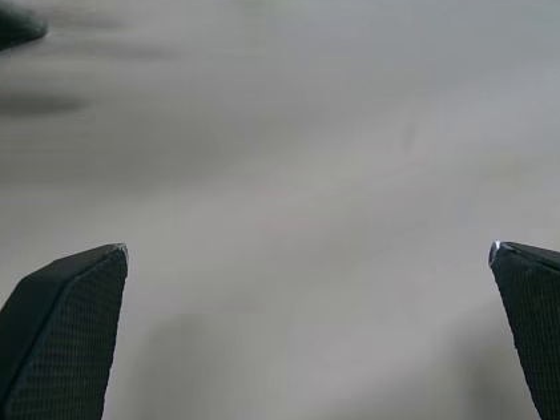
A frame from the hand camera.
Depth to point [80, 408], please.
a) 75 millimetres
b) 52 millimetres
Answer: a
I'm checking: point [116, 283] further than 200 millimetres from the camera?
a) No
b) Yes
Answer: a
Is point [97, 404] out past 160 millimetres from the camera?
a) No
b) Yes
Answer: a
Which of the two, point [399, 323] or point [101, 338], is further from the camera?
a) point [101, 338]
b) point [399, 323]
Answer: b
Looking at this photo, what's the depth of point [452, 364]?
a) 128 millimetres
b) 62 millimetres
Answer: a
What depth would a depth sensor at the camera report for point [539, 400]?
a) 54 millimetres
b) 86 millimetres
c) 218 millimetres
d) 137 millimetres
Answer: b
